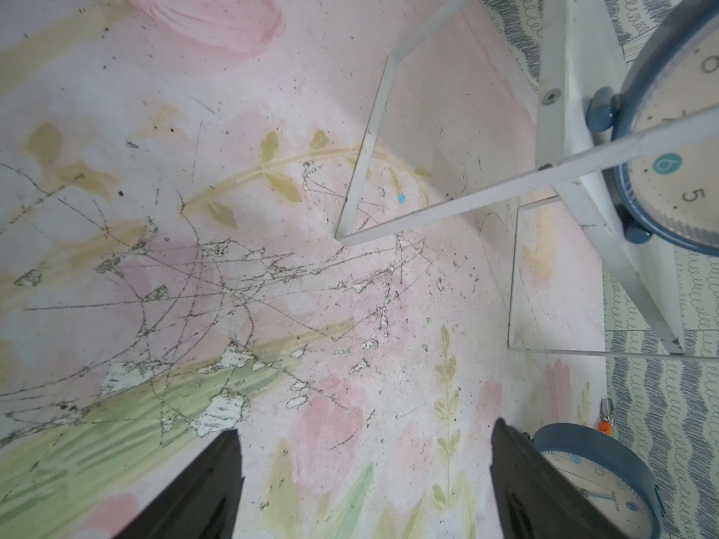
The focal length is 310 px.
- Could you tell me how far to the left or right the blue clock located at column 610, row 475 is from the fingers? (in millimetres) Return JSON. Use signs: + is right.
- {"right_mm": 239}
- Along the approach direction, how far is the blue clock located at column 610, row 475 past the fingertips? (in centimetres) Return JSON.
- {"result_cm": 12.6}
